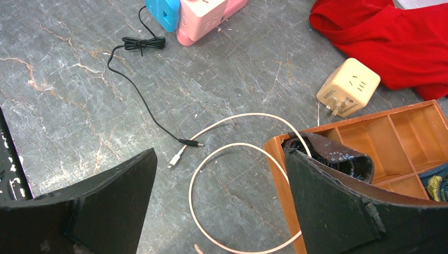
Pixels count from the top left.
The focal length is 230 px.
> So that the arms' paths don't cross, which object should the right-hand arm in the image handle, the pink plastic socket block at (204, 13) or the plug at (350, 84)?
the plug
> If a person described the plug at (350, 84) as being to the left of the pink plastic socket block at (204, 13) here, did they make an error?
yes
